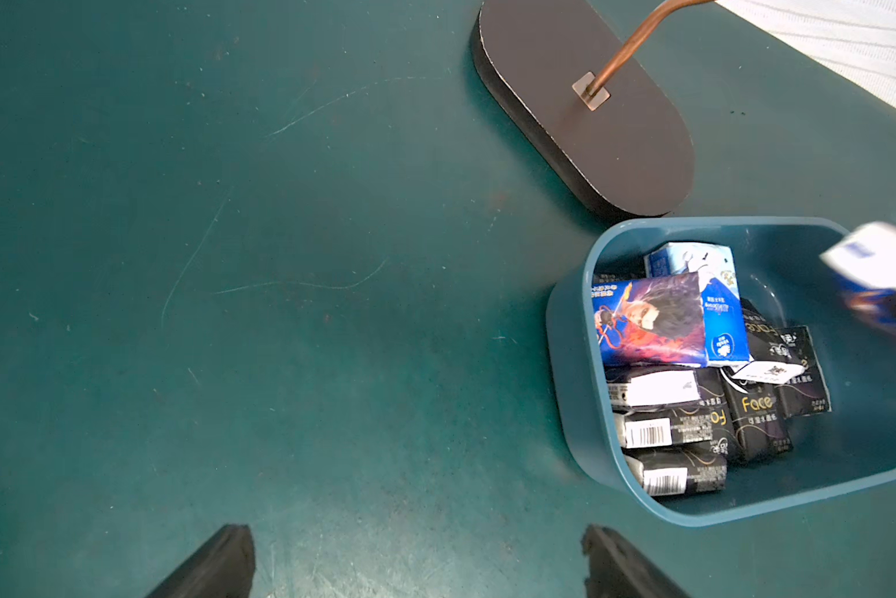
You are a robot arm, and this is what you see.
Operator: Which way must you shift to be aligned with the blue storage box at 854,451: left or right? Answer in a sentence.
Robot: With the gripper as reference, the blue storage box at 854,451 sits to the right.
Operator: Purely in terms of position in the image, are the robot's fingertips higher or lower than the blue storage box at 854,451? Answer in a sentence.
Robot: The robot's fingertips are lower in the image.
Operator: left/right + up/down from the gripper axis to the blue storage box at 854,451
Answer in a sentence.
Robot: The in-plane displacement from the gripper axis to the blue storage box at 854,451 amounts to 28.9cm to the right and 9.4cm down.
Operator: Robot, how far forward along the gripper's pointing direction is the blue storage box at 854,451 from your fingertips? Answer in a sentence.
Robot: Only counting the approach direction, the blue storage box at 854,451 is forward of the fingertip plane by 13.4cm.
